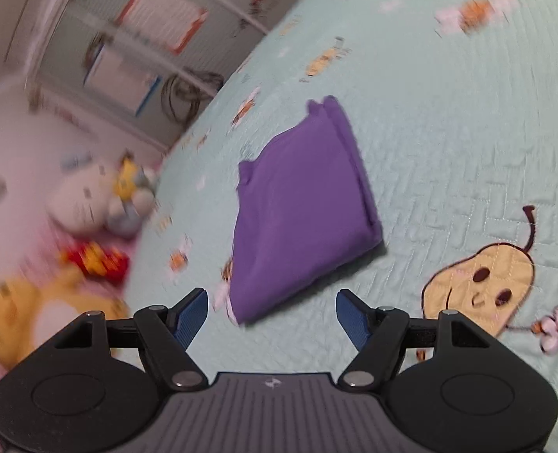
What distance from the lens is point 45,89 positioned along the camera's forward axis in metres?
1.682

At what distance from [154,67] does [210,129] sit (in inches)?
57.14

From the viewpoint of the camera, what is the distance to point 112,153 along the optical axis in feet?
6.513

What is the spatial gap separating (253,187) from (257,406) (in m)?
0.443

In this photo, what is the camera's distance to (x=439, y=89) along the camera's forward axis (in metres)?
0.272

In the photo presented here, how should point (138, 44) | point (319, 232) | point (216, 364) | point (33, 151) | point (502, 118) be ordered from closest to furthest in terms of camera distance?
point (502, 118), point (319, 232), point (216, 364), point (33, 151), point (138, 44)

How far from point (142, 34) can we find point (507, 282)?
8.183 ft

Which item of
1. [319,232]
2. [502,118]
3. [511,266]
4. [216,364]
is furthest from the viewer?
[216,364]

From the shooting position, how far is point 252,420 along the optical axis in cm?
4.5

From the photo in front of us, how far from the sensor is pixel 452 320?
7.5 cm

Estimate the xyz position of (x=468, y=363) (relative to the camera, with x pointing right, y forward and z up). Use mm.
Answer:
(47, 55, -34)

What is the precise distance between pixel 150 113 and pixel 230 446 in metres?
2.619

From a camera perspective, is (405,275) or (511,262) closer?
(511,262)

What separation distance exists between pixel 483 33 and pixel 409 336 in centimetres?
38.4

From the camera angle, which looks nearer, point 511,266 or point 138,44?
point 511,266

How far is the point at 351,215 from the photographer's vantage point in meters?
0.266

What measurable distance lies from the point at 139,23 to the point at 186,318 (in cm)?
244.4

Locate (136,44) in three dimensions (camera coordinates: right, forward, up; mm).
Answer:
(-1119, 1749, 1432)

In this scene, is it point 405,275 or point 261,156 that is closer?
point 405,275

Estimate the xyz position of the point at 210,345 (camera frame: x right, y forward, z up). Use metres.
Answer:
(-0.105, 0.413, -0.184)

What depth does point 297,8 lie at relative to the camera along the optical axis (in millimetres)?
1007

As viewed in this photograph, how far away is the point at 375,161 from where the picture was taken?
312 millimetres

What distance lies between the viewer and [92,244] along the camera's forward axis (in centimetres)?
119.4
